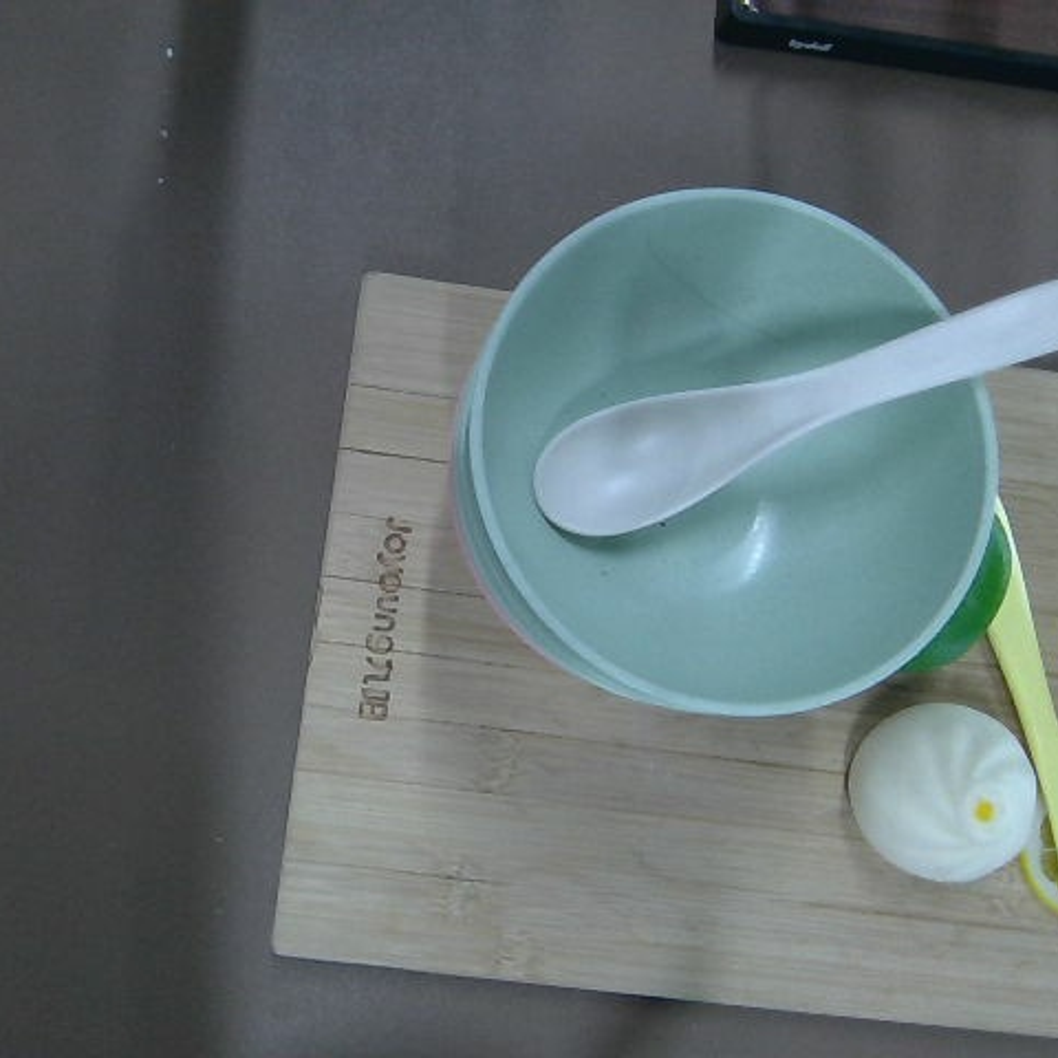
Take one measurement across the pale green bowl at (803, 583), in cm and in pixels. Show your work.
Actual size: about 13.5 cm
Opposite edges: (703, 189), (756, 714)
Apparent size = sqrt((756 - 703)^2 + (714 - 189)^2) = 528 px
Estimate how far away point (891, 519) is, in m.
0.284
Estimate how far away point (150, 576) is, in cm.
36.0
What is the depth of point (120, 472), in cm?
36.1
